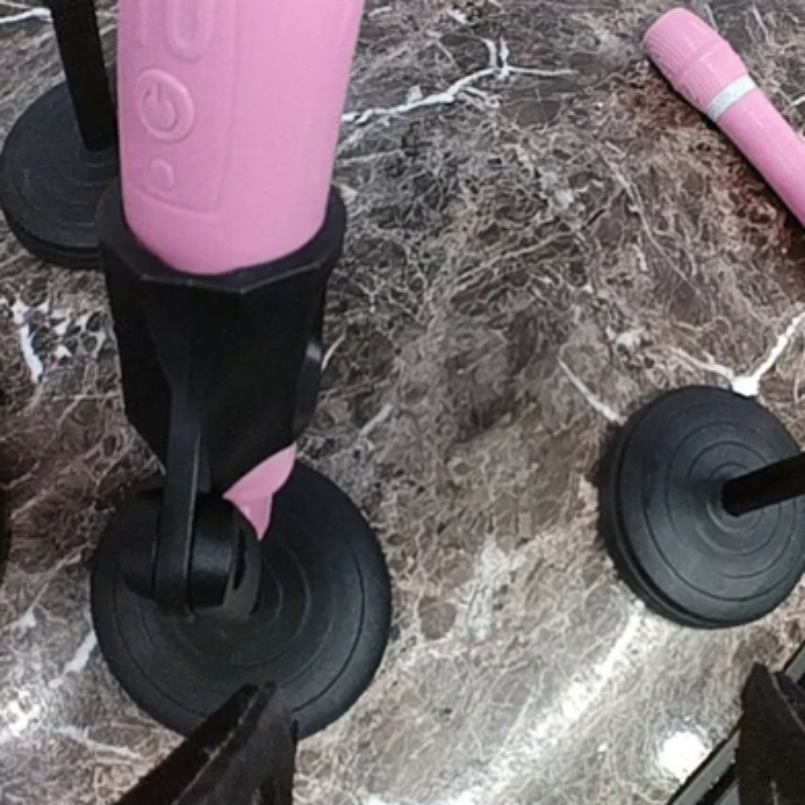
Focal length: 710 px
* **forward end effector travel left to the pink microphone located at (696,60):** 35.9 centimetres.
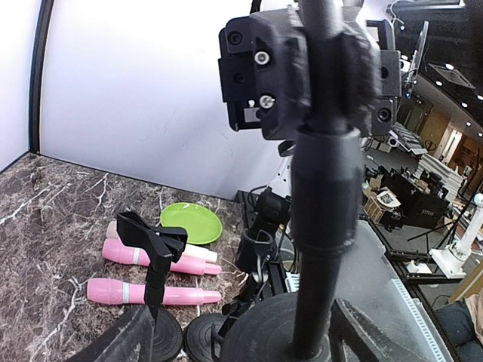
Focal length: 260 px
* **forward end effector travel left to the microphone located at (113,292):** 18.9 centimetres.
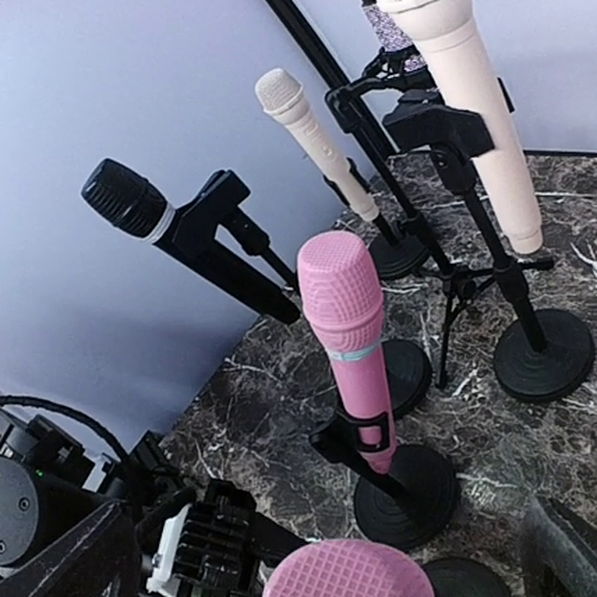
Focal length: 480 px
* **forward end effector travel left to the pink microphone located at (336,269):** 15.5 centimetres.
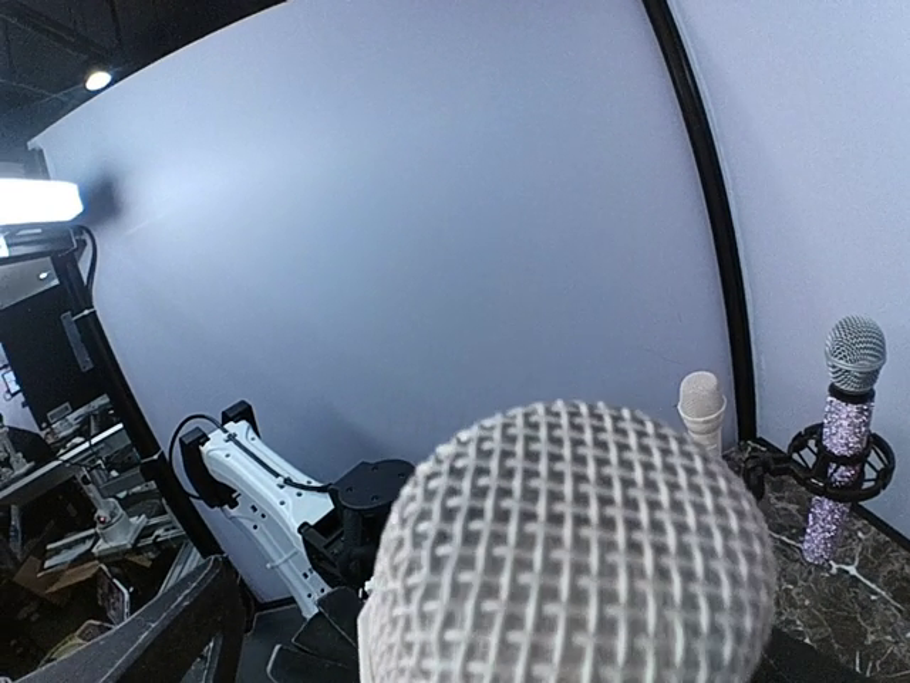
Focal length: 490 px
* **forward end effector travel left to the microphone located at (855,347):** 16.8 centimetres.
